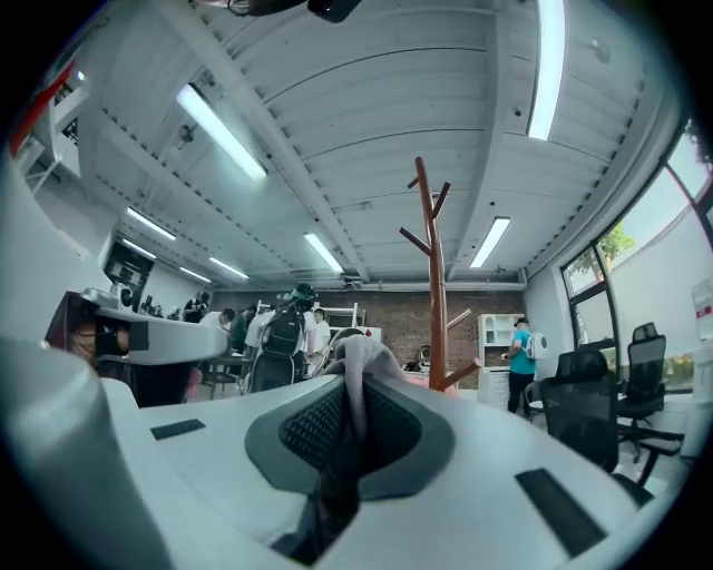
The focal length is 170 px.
farther-by pixel column 325, row 269 vs pixel column 450, row 174: 2.39 m
farther-by pixel column 386, row 302 vs the brown wooden coat rack @ column 435, row 285: 3.74 m
farther-by pixel column 315, row 169 vs pixel column 437, row 208: 1.35 m
d(the brown wooden coat rack @ column 435, row 285, pixel column 325, row 269): 3.74 m
